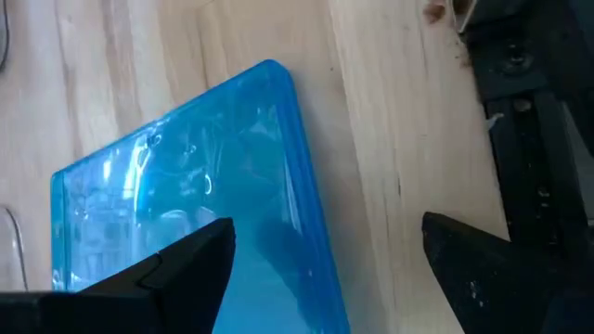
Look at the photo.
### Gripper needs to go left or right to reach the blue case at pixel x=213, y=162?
Left

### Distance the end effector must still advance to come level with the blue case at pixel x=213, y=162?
Approx. 2.6 cm

